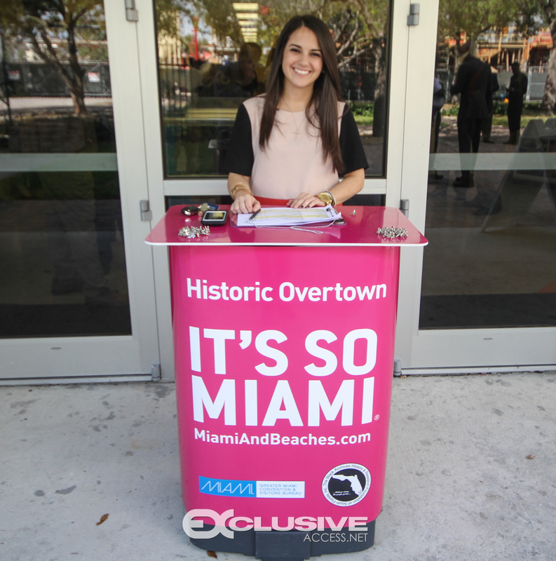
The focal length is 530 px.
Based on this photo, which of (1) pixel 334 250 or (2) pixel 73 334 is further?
(2) pixel 73 334

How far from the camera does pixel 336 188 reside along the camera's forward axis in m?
2.11

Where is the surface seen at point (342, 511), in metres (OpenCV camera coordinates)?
(0.22, 0.79, 1.82)

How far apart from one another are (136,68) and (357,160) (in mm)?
1201

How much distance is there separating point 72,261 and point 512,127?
2539 mm

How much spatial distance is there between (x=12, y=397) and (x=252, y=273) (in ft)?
6.29

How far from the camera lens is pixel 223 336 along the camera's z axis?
1.67 meters

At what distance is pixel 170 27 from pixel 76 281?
4.93 ft

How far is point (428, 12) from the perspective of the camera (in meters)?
2.57

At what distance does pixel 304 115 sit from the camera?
2.13m

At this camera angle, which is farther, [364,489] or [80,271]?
[80,271]

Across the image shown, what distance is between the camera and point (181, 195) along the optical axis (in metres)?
2.75

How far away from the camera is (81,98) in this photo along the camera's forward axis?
2.63m

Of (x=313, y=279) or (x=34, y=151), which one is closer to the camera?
(x=313, y=279)

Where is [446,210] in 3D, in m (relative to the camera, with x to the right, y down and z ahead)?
(0.94, -0.39, 2.96)

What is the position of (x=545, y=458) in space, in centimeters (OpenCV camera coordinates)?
(118, 78, 233)

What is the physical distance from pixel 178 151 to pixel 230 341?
140cm

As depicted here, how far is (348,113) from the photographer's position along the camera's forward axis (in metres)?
2.19

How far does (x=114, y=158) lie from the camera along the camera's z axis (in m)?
2.72

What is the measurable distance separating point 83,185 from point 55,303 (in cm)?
81

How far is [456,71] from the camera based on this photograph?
2.68 metres
